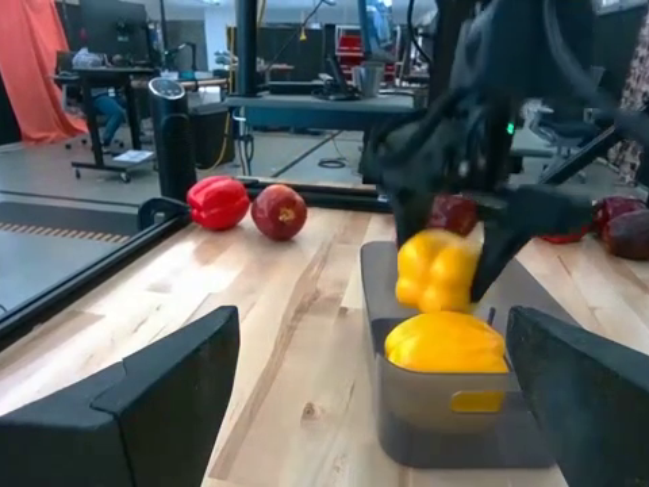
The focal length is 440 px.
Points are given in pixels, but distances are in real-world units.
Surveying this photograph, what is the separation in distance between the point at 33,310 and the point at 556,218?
0.453m

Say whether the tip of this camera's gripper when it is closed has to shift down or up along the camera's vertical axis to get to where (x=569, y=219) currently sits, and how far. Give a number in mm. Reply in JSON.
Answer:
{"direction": "up", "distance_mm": 35}

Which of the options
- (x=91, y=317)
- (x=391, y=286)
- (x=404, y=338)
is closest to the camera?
(x=404, y=338)

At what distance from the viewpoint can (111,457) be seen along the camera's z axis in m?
0.057

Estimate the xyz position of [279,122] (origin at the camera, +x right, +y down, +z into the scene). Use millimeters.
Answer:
(-116, -313, 1140)

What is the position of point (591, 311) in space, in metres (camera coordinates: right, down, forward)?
(0.286, 0.073, 0.456)

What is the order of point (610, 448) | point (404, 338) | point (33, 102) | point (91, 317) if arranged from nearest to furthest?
point (610, 448), point (404, 338), point (91, 317), point (33, 102)

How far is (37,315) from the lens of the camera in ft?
1.387

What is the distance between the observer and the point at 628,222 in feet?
1.924

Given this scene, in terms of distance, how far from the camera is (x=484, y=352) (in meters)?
0.274

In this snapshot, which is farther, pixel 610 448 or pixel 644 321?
pixel 644 321

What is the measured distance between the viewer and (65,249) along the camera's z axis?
106.51 inches

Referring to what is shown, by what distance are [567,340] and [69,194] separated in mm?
4242

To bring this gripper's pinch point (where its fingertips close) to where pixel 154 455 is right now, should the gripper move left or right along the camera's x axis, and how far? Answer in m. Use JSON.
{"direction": "left", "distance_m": 0.039}

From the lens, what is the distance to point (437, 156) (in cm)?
29.5

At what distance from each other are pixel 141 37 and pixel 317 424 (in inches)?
197.40

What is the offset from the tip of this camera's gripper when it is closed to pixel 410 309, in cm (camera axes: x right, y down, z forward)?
(5.8, 3.4, 25.0)

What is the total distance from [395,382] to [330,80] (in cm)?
108.9

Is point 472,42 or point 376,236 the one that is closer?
point 472,42

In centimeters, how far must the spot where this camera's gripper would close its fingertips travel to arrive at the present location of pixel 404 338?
19.8

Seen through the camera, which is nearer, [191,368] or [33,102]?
[191,368]

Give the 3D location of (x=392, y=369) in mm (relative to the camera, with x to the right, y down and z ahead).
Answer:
(39, 72, 248)

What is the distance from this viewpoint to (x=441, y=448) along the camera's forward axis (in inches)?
10.51

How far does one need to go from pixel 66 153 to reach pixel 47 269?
10.690ft

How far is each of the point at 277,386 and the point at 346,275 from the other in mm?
208

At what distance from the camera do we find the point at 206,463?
87 mm

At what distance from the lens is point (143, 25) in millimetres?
4403
